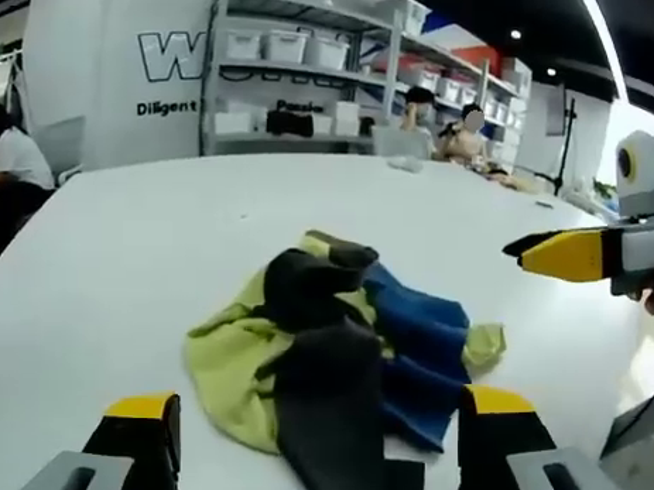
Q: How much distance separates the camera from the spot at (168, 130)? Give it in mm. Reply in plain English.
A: The camera is 2169 mm from the spot at (168, 130).
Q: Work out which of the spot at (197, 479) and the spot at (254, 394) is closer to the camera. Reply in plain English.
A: It's the spot at (197, 479).
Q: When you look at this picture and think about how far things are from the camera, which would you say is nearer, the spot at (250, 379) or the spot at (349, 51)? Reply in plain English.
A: Should be the spot at (250, 379).
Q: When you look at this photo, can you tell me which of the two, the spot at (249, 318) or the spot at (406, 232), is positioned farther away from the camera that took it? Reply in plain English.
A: the spot at (406, 232)
